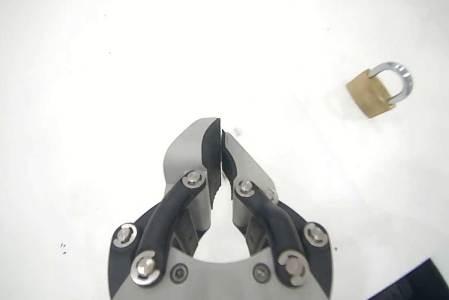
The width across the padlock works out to 4.1 cm.
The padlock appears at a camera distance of 18.6 cm.
